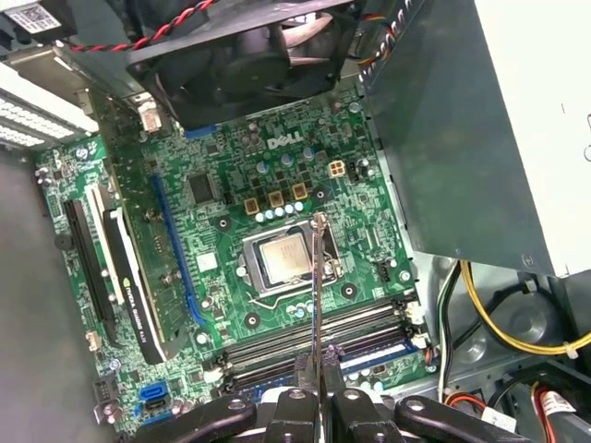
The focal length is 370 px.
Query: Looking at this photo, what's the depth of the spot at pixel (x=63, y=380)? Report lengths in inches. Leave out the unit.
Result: 9.2
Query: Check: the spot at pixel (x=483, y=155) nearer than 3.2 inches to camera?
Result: no
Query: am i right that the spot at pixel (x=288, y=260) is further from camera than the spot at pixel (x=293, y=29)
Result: yes
